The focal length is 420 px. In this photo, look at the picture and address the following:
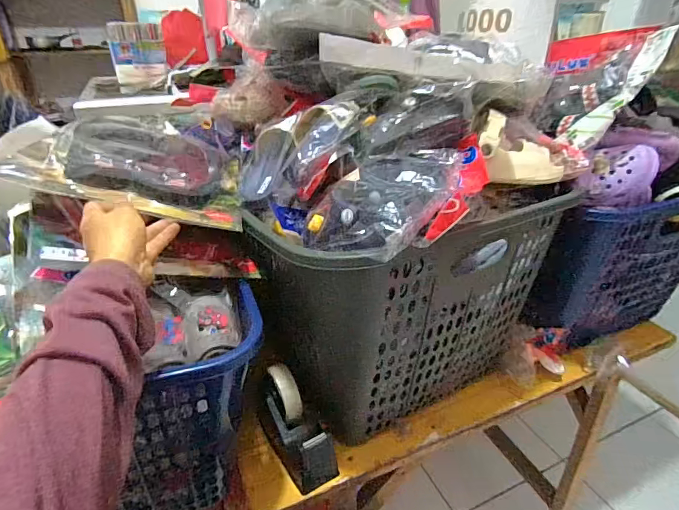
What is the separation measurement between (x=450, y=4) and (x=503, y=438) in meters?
1.042

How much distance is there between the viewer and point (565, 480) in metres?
0.987

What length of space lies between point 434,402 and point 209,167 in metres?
0.480

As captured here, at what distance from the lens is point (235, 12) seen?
1.874 feet

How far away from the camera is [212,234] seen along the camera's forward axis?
1.715ft

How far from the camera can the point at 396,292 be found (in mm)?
454

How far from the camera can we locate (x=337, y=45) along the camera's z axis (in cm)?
48.4

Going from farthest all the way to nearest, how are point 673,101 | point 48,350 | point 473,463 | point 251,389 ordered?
1. point 473,463
2. point 673,101
3. point 251,389
4. point 48,350

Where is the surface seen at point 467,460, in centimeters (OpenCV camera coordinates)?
(35.3, 56.5, 115.0)

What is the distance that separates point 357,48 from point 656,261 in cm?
60.3

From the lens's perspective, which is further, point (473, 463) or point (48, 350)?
point (473, 463)

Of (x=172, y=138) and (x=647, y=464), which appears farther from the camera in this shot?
(x=647, y=464)

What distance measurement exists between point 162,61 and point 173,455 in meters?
0.880

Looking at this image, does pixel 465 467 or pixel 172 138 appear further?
pixel 465 467

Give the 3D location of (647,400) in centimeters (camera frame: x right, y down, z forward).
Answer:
(105.4, 49.9, 143.0)

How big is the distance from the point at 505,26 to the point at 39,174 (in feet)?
2.118

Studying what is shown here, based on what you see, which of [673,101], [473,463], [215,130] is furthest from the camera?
[473,463]

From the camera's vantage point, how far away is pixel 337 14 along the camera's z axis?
52.0cm

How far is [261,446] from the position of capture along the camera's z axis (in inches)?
23.87

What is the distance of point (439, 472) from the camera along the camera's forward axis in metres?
1.173

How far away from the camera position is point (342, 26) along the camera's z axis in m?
0.526

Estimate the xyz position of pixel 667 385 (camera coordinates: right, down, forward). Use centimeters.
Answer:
(106.8, 42.4, 135.9)

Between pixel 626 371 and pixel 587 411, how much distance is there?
31.53 inches
